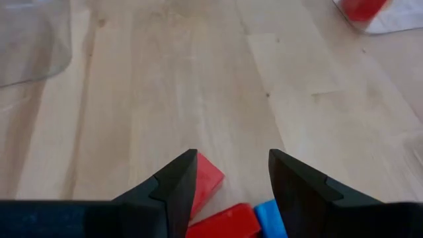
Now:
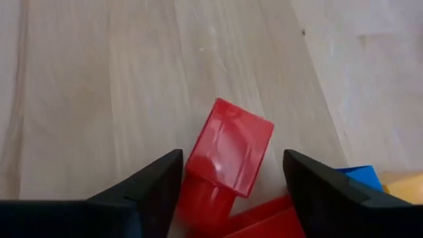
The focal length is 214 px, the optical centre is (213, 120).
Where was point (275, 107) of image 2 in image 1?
[243, 153]
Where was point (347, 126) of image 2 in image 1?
hidden
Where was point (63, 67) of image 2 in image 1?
[102, 132]
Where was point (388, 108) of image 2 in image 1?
[339, 150]
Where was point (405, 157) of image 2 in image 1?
hidden
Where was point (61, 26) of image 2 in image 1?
[103, 106]
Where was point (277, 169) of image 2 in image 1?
[243, 200]
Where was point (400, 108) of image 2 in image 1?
[350, 149]
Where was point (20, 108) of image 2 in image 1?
[75, 159]
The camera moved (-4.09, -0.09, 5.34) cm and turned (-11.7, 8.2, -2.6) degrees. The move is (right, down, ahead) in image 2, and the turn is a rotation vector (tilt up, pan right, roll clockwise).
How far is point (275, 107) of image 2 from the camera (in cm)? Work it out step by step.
Same point in image 1: (243, 153)
Lens distortion: small
Without the rotation = (243, 153) rotated by (11.7, -8.2, 2.6) degrees = (211, 109)
Shift in x = 211 - 275 = -64 px
Pixels from centre = 211 - 213 = -2 px
Depth = (focal length * move right - pixels from centre * move ahead) / shift = (214 * (-4.09) - (-2) * 5.34) / (-64) = (-875.26 - (-10.68)) / (-64) = -864.58 / (-64) = 13.5 cm
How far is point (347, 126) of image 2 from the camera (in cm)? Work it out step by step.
Same point in image 1: hidden, so can't triangulate
Estimated depth ≈ 14.0 cm
